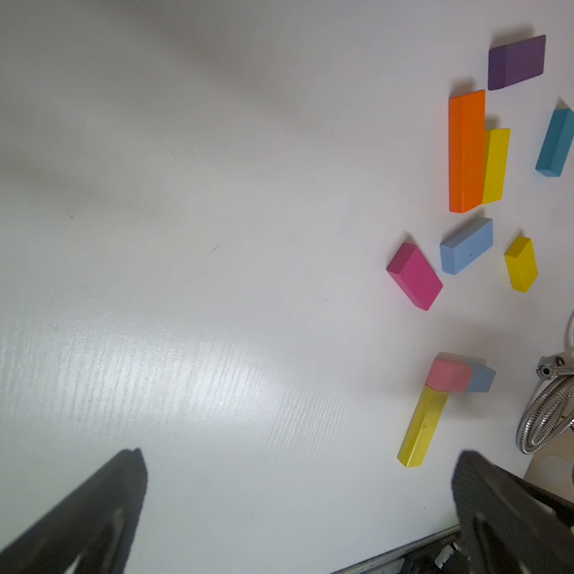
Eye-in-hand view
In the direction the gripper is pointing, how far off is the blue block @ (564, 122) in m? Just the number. 0.308
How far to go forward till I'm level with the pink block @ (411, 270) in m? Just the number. 0.186
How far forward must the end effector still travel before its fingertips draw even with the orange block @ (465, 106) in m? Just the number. 0.226
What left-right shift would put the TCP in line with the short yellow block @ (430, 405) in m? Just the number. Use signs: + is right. 0.141
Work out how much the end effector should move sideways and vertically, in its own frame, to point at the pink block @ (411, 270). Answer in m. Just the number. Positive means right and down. [0.094, 0.024]
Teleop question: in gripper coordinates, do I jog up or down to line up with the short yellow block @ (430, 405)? down
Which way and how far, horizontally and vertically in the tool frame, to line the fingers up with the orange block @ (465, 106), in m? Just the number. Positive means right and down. [0.132, -0.093]
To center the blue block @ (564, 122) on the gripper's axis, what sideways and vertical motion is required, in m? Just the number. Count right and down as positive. [0.277, -0.080]
